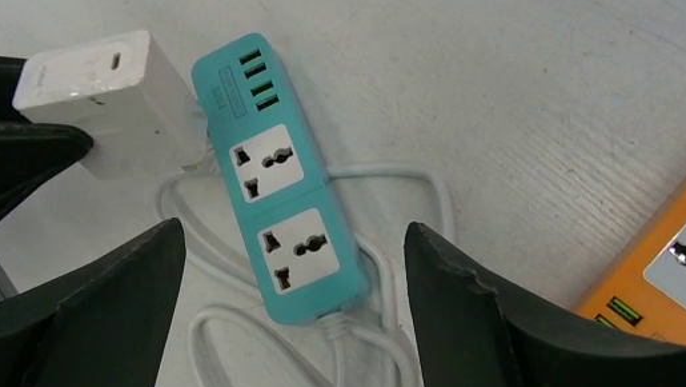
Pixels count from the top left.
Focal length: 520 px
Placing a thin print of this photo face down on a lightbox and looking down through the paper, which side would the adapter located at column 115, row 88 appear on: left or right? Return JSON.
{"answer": "right"}
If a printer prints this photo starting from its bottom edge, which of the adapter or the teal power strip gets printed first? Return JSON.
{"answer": "the teal power strip"}
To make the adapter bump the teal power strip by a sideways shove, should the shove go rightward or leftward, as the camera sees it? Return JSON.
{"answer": "rightward"}
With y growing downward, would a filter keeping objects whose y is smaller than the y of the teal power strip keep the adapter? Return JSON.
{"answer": "yes"}
